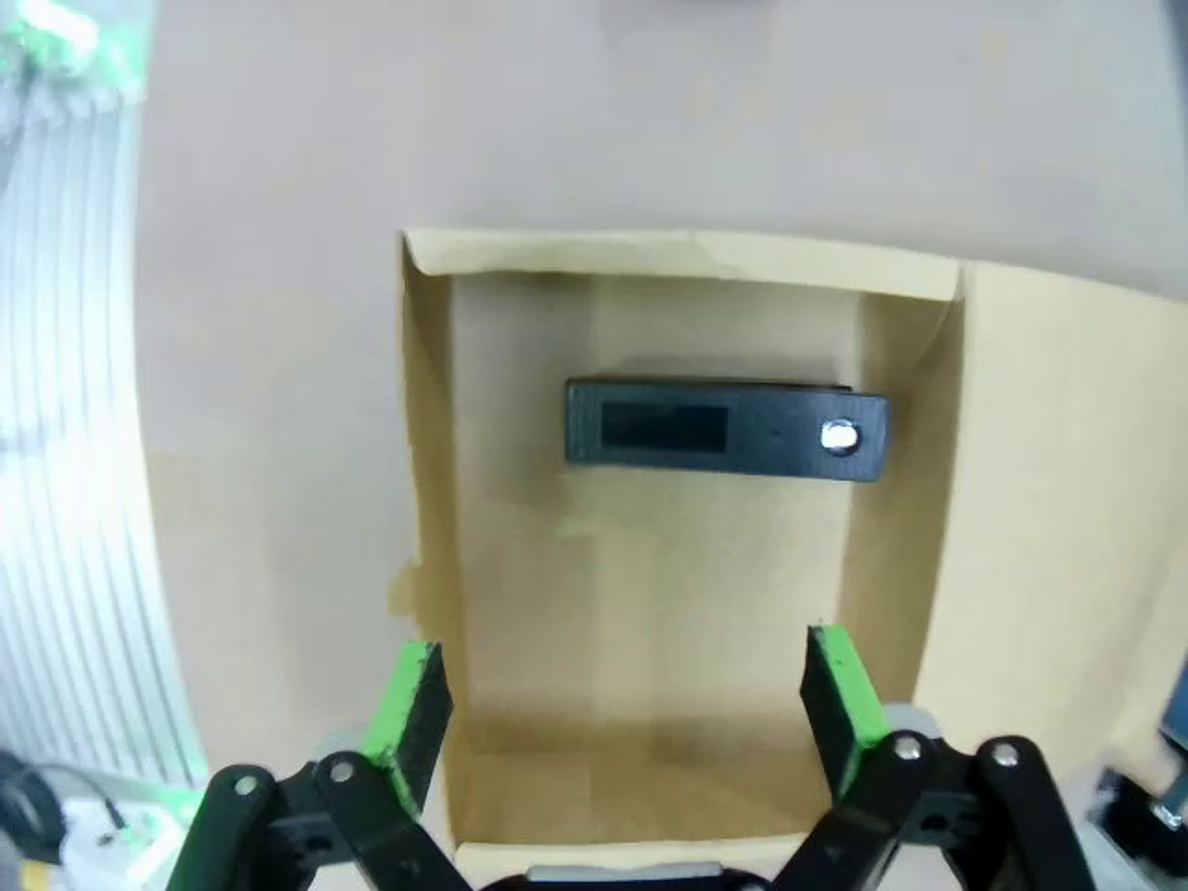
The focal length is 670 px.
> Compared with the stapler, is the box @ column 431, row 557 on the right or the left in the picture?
Left.
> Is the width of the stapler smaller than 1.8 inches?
Yes.
